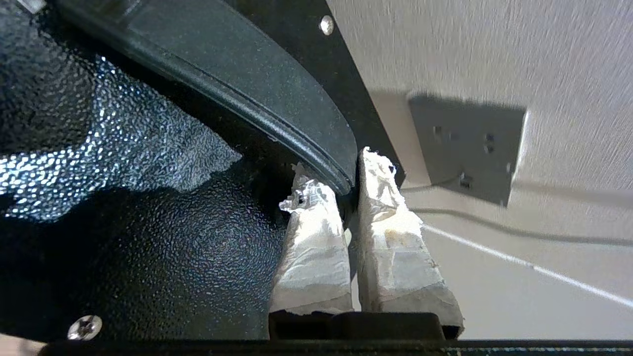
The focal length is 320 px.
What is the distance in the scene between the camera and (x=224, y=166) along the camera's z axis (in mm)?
115

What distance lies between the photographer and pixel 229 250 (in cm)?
12.2

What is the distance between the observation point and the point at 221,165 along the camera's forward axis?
4.47 inches

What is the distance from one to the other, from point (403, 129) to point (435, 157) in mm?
41

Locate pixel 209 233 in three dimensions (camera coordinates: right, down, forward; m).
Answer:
(-0.039, 0.019, 0.115)

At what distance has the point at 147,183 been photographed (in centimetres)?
9.6

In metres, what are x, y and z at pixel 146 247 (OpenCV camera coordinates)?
(-0.054, 0.021, 0.100)

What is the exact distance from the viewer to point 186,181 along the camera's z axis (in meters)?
0.105

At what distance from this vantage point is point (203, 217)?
0.367 feet

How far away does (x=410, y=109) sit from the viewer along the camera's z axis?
0.247 metres

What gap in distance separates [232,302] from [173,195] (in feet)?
0.174

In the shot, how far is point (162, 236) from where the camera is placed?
103 millimetres

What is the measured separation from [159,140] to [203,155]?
15 millimetres

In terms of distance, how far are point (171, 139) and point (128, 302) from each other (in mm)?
53

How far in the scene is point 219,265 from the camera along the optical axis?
0.394 feet

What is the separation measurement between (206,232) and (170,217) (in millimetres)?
15

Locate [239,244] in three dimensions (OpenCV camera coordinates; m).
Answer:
(-0.031, 0.026, 0.125)

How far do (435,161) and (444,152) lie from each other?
0.068 feet
